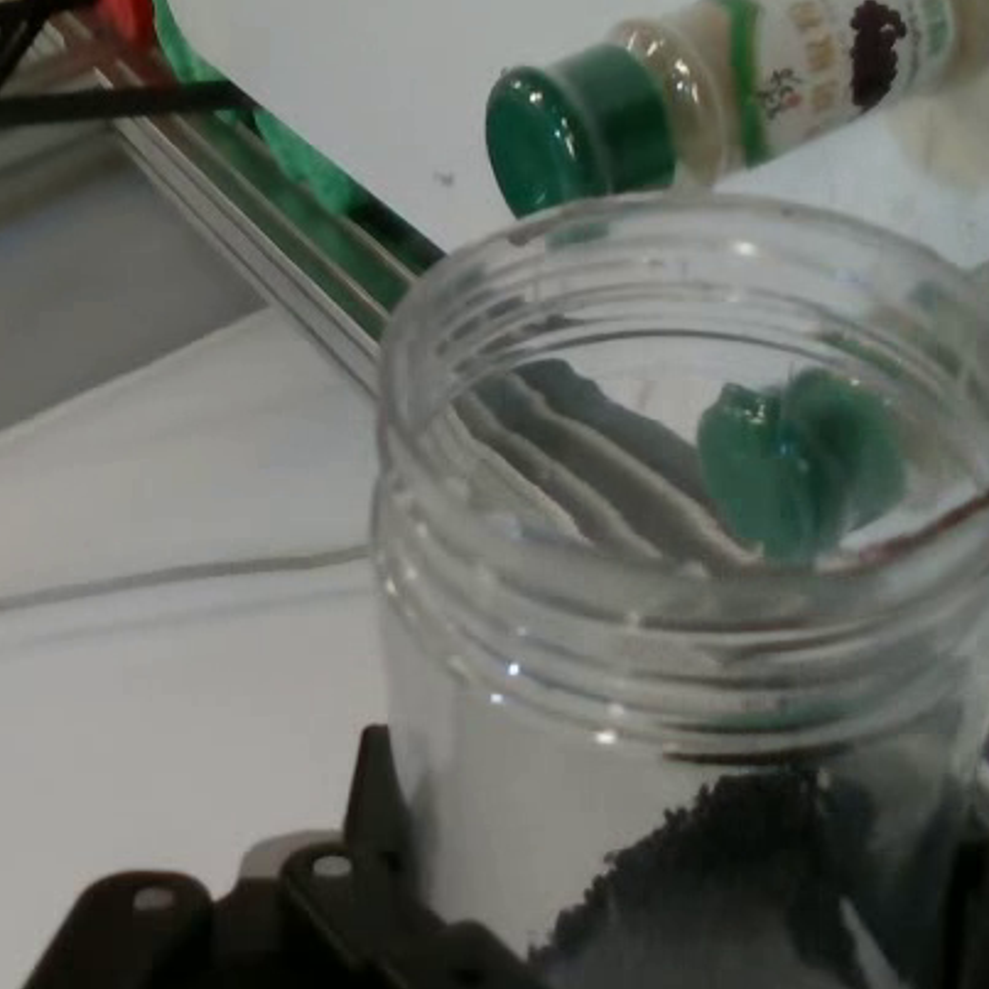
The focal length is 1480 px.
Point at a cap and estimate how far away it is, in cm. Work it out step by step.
Position in the image: (575, 126)
Endpoints: (486, 144), (667, 108)
Size in the image = √((667 - 486)² + (144 - 108)²) = 185 px
Real size ≈ 3.7 cm
Distance = focal length × real size / size in the image = 1480 × 3.7 / 185 = 29.6 cm
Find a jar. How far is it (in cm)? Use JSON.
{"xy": [700, 94], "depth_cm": 28.9}
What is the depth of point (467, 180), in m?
0.579
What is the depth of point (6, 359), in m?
0.998
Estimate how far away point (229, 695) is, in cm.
75.2
